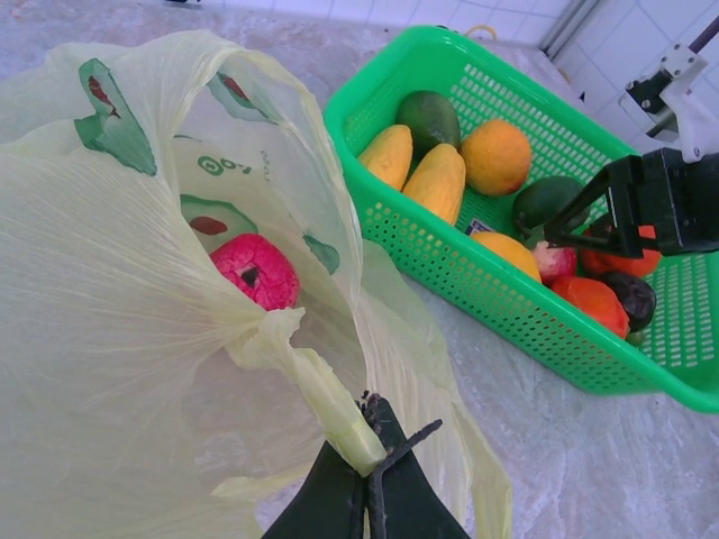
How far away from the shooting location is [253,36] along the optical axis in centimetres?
48.0

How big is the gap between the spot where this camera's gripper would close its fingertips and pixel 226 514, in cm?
18.5

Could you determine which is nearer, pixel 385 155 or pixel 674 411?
pixel 385 155

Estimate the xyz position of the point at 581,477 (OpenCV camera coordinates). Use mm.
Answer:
(176, 163, 344)

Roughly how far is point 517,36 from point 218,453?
0.801 m

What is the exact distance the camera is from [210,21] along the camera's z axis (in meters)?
0.468

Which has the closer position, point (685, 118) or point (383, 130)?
point (685, 118)

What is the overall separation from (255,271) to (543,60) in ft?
2.247

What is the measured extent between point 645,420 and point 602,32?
651 mm

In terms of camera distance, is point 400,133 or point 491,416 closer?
point 491,416

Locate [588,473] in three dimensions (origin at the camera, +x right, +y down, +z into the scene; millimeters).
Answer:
(184, 161, 348)

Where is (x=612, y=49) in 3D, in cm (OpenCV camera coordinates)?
(42.3, -36.8, 72.4)

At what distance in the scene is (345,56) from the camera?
1.714 feet

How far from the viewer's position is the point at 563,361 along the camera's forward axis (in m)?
0.351

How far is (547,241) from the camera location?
0.393 meters

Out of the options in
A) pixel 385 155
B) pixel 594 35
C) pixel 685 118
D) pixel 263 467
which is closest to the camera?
pixel 263 467

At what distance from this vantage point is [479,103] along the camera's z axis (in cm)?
46.1

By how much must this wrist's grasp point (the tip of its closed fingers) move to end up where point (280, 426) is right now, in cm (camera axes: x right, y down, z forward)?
(-5.1, 6.5, 18.2)

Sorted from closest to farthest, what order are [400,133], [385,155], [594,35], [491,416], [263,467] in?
[263,467] → [491,416] → [385,155] → [400,133] → [594,35]

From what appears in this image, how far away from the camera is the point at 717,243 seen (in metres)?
0.279

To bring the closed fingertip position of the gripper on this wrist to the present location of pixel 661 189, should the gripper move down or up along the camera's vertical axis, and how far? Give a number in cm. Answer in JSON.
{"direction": "up", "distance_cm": 8.4}

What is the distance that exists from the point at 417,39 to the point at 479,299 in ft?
0.834

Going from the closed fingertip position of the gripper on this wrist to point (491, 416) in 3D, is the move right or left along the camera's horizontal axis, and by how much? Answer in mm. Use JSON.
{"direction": "right", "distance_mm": 103}

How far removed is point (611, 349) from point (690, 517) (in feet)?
0.647

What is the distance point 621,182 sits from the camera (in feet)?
0.940

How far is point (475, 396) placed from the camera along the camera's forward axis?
1.137 ft

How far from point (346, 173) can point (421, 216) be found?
0.186 ft
